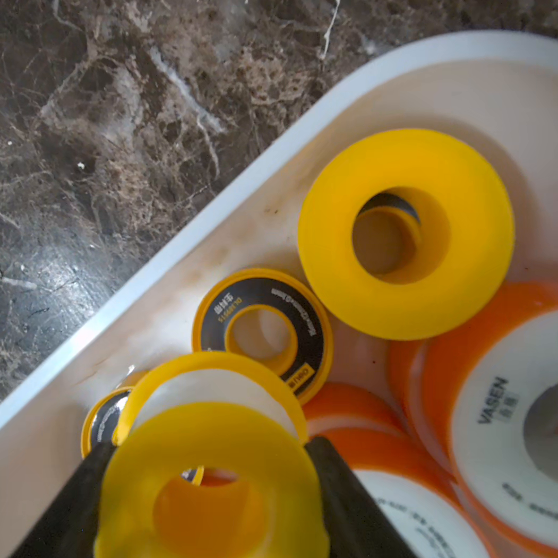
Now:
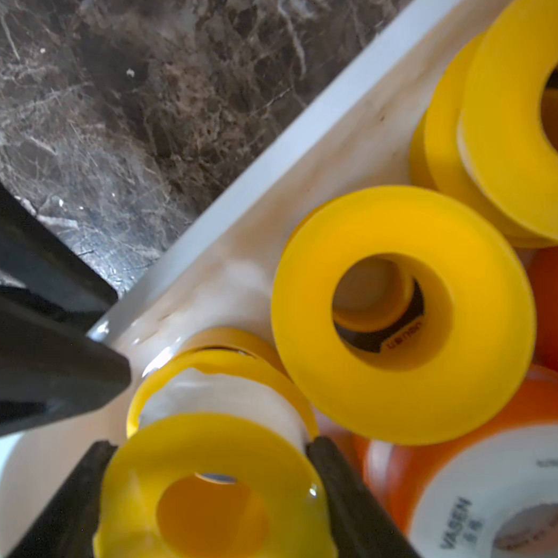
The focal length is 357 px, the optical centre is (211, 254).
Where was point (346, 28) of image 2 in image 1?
[250, 142]
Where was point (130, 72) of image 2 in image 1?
[81, 165]
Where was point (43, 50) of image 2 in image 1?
[10, 142]
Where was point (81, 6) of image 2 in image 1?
[42, 110]
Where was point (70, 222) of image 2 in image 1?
[29, 284]
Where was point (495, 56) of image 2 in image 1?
[317, 204]
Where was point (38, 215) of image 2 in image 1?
[3, 277]
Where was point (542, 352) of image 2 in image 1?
[394, 409]
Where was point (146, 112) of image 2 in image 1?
[93, 198]
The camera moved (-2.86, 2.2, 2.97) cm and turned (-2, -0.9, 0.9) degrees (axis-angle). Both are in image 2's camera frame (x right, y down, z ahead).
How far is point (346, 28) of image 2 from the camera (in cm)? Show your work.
In image 1: (250, 142)
Lens distortion: small, but non-square pixels can throw off triangulation
Estimated depth ≈ 12.4 cm
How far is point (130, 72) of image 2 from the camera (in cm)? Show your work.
In image 1: (81, 165)
Lens distortion: small, but non-square pixels can throw off triangulation
Estimated depth ≈ 14.0 cm
